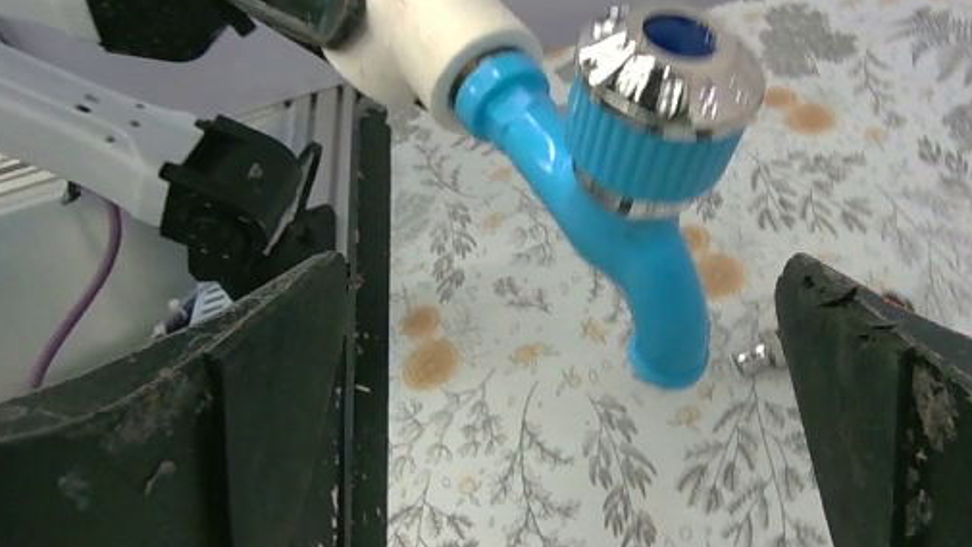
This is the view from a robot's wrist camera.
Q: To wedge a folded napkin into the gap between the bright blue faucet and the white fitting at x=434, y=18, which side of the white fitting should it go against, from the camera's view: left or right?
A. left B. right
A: B. right
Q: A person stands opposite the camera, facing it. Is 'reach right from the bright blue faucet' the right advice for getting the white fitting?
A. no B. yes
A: B. yes
